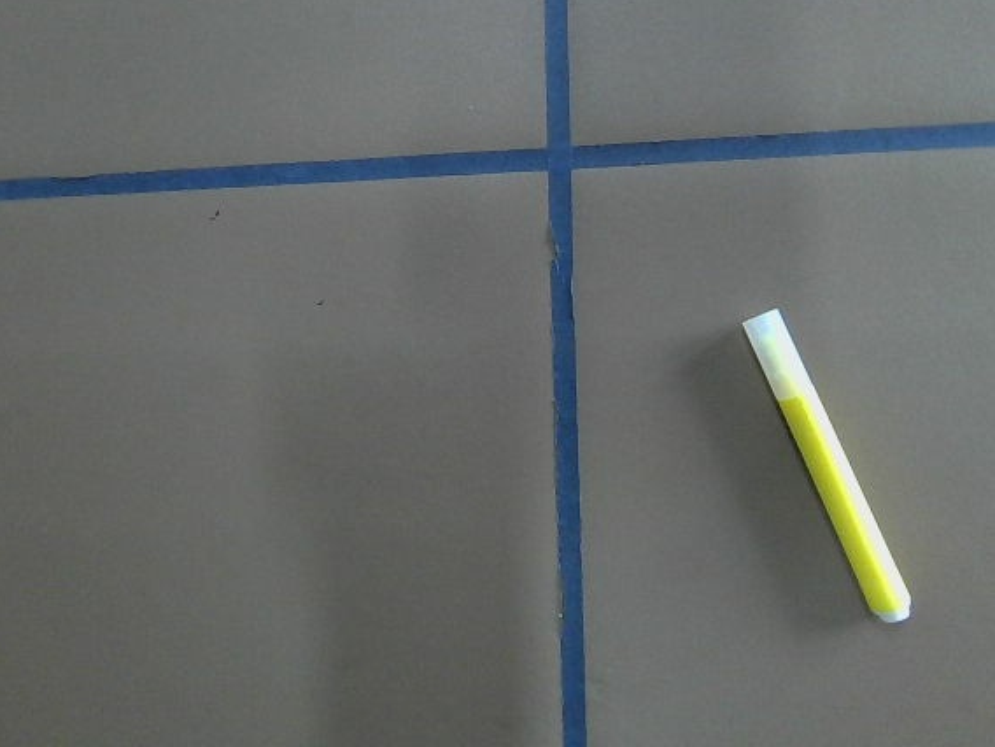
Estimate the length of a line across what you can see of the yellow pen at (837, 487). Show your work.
Actual size ≈ 13.2 cm
Edges: (759, 316), (898, 619)
Size in the image = √((898 − 759)² + (619 − 316)²) = 333 px
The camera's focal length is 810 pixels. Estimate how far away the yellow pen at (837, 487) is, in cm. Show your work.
Distance from the camera = focal length × actual size ÷ size in the image = 810 × 13.2 ÷ 333 = 32.1 cm
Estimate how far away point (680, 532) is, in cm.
34.3
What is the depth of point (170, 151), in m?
0.377
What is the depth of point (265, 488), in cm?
36.4
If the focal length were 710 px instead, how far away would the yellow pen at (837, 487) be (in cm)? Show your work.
Distance from the camera = focal length × actual size ÷ size in the image = 710 × 13.2 ÷ 333 = 28.1 cm
